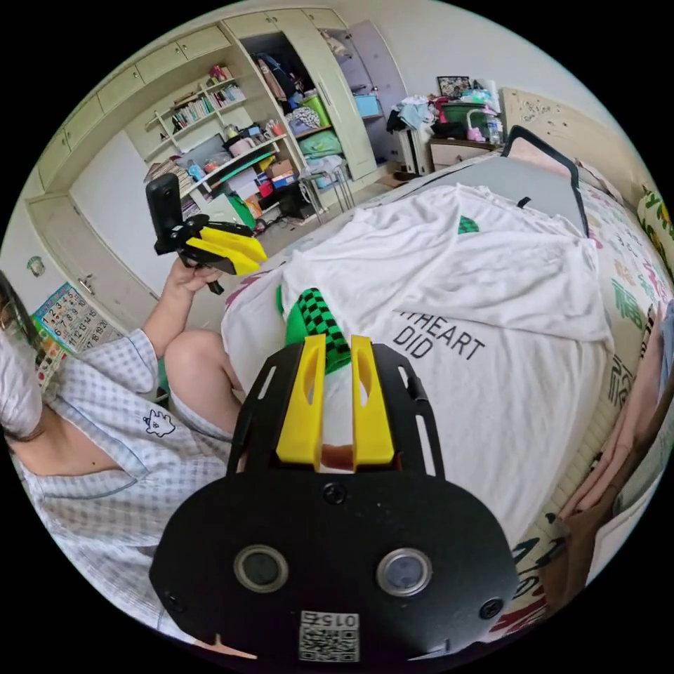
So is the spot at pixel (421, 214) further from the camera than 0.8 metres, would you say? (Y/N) N
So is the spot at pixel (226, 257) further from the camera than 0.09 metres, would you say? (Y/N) Y
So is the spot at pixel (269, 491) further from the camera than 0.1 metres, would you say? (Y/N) N
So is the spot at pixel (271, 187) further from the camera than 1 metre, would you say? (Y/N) Y
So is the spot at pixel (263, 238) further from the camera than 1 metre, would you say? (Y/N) Y
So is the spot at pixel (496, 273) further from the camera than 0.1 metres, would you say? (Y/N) Y
